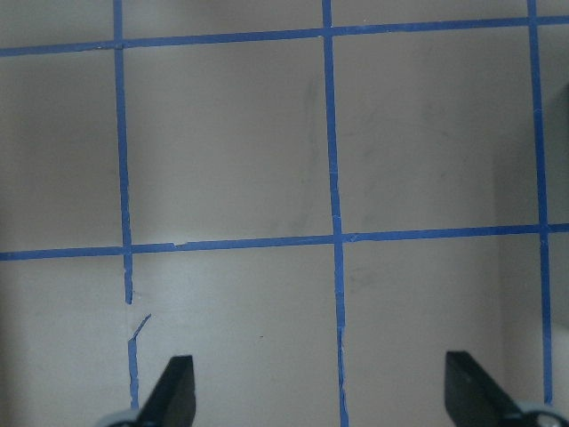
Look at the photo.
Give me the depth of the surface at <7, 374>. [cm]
about 48.6 cm
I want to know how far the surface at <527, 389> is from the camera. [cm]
about 48.3 cm
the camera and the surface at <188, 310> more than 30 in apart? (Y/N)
N
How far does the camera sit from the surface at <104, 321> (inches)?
about 19.1 in
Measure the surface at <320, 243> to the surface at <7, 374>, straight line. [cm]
about 40.5 cm
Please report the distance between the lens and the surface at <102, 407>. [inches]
about 19.2 in
